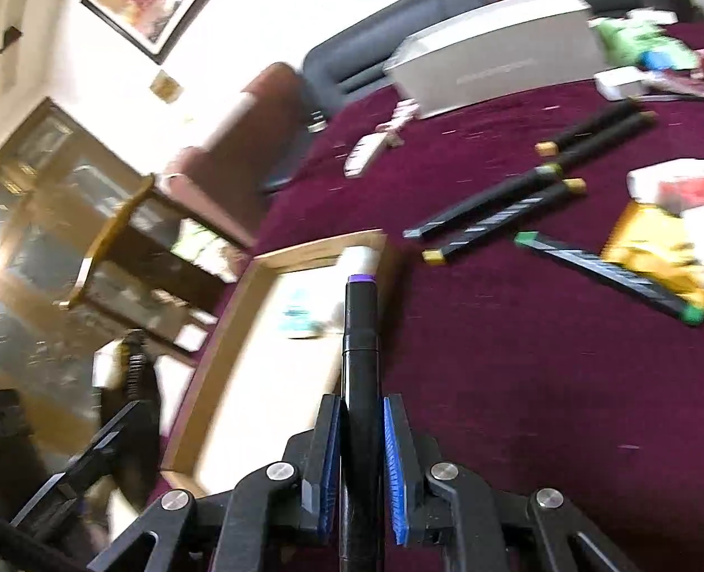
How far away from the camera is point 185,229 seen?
257.1cm

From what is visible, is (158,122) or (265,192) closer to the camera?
(265,192)

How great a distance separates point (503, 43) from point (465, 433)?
41.7 cm

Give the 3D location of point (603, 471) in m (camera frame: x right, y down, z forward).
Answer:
(0.136, 0.095, 0.128)

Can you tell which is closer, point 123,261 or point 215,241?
point 123,261

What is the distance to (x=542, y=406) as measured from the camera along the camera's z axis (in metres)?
0.174

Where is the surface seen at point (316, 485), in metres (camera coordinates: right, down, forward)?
(-0.008, 0.045, 0.069)

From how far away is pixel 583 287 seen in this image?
0.645 ft

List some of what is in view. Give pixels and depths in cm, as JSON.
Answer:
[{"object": "green-capped marker", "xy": [611, 277], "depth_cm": 17.7}, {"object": "grey box", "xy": [499, 60], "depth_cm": 33.0}, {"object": "teal packet", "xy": [298, 311], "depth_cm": 33.9}, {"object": "yellow packet", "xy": [650, 255], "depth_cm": 15.4}]

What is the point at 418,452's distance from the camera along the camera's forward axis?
0.277 ft

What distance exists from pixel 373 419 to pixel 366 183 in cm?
39.2

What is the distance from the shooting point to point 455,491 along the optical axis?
6.5 cm

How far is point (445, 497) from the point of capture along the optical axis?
0.217 ft

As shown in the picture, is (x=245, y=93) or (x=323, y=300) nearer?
(x=323, y=300)

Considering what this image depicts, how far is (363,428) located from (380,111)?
1.906 ft

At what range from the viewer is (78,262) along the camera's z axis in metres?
2.275

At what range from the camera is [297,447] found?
8.7 centimetres

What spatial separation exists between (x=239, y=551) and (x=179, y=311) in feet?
5.715
